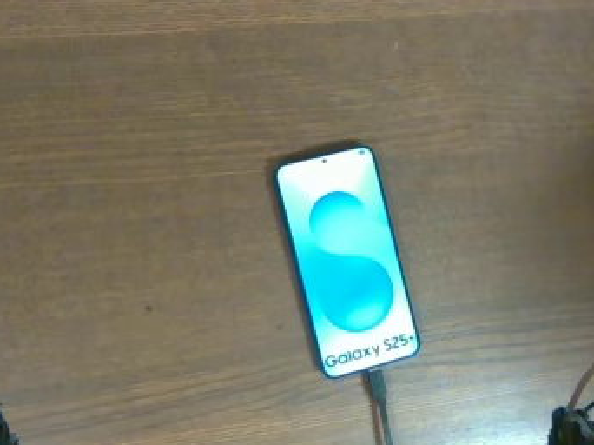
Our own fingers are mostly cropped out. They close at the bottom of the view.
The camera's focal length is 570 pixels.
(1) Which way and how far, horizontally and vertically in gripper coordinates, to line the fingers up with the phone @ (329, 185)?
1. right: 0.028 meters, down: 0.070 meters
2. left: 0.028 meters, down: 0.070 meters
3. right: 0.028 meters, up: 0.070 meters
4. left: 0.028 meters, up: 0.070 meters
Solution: 1. right: 0.028 meters, down: 0.070 meters
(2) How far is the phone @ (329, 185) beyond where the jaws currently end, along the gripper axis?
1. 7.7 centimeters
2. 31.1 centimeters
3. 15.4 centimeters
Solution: 2. 31.1 centimeters
